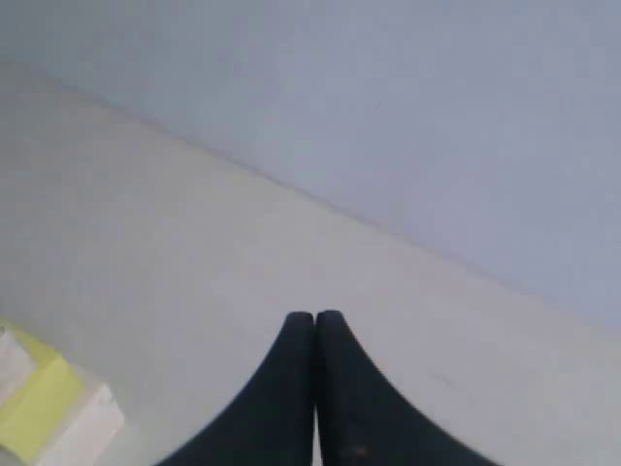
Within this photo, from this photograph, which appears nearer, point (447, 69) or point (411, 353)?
point (447, 69)

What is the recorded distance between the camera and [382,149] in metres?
0.529

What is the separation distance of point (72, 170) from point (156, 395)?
348 mm

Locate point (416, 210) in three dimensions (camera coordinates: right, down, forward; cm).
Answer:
(12.7, -0.6, 56.5)

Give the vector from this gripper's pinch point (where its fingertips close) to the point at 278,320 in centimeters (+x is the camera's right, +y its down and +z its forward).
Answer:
(-3.5, 8.3, 40.9)

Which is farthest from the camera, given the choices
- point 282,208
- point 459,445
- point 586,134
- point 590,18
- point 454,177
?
point 282,208

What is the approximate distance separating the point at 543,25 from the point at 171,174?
48.2 cm

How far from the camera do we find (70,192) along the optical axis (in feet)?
2.067

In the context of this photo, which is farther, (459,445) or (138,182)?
(138,182)

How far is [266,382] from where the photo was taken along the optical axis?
3.31 inches

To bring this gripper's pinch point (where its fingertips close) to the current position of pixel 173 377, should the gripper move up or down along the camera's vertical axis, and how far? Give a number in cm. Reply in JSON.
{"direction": "down", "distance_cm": 12.8}

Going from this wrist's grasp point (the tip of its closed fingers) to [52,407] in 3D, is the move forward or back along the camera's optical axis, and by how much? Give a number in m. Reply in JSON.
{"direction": "forward", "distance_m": 0.223}

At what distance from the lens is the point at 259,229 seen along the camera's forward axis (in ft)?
2.001

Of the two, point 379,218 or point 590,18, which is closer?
point 590,18

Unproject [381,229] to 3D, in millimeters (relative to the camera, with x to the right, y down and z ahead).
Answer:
(94, 19, 620)

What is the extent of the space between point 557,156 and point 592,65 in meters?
0.090

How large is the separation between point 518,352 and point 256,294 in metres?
0.293

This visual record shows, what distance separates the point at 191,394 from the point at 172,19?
1.366 feet

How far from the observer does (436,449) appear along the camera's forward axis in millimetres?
63

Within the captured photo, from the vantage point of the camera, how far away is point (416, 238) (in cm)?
59.6

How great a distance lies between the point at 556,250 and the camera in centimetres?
50.2

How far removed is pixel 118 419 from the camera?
413mm

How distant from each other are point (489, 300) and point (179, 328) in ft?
1.161

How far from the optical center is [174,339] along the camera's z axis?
0.507 m

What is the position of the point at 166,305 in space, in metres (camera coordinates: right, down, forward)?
(-0.158, 0.100, 0.532)

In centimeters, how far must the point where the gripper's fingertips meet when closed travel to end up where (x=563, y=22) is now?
34.5

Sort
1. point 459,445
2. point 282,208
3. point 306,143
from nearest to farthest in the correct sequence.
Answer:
point 459,445
point 306,143
point 282,208
